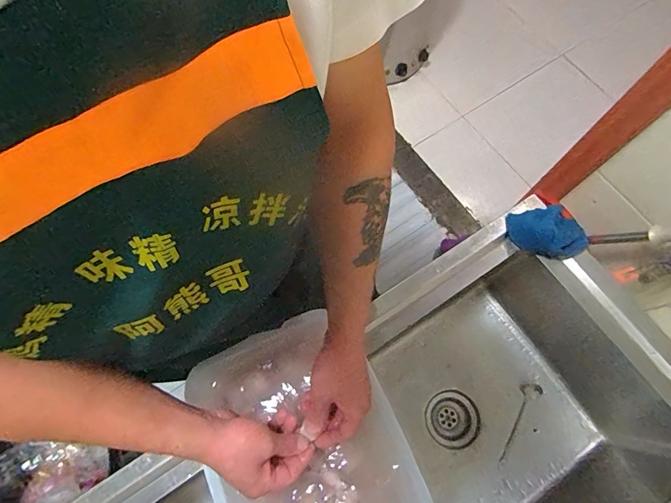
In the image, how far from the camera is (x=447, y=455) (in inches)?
31.76

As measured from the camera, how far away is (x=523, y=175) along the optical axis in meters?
1.51

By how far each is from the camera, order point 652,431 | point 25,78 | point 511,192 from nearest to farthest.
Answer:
point 25,78 → point 652,431 → point 511,192

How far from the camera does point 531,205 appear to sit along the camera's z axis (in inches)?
27.98

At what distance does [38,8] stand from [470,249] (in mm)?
658

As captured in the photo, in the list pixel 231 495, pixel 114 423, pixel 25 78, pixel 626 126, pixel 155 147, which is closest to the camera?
pixel 25 78

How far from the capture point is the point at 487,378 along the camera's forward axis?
0.85 meters

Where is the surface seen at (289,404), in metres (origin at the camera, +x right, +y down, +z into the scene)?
(-0.060, 0.197, 0.498)

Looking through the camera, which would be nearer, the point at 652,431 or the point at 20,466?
the point at 652,431

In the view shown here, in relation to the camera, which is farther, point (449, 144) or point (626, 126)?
point (449, 144)

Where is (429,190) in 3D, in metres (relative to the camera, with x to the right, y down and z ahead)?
(0.388, -0.252, 1.598)

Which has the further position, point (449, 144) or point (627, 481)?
point (449, 144)

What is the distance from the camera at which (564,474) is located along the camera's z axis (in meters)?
0.78

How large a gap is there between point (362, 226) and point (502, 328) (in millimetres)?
627

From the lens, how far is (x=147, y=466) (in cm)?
57.2

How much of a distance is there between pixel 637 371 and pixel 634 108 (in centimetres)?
55.5

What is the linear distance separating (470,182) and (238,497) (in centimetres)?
138.4

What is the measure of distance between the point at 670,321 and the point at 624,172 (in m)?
0.39

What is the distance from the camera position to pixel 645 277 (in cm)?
70.9

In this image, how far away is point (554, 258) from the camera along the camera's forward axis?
2.217 feet

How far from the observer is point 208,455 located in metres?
0.41

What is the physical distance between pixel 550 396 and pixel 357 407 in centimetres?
57.0

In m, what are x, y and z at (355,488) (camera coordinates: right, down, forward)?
(0.028, 0.325, 0.531)
